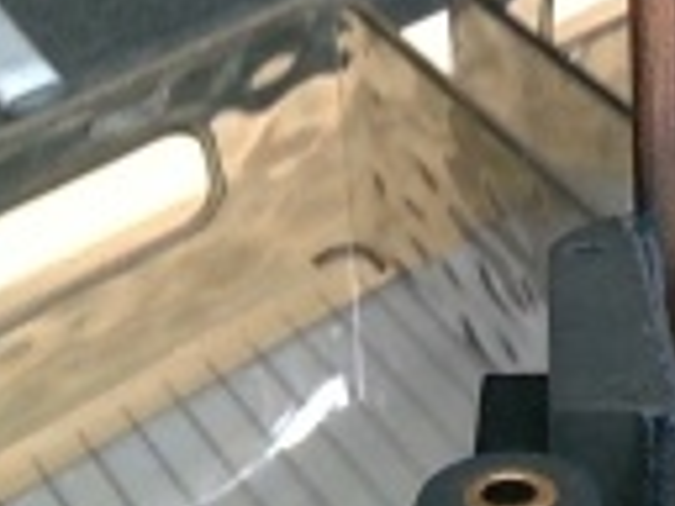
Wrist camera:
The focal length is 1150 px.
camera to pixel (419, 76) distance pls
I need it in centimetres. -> ~22.6 centimetres.
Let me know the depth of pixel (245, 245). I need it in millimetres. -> ~264 millimetres.
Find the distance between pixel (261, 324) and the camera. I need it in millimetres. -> ~274 millimetres.
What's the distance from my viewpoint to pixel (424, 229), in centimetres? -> ~25.9 centimetres.
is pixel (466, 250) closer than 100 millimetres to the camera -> Nope.
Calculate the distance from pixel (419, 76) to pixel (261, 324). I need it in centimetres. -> ~7.8 centimetres.
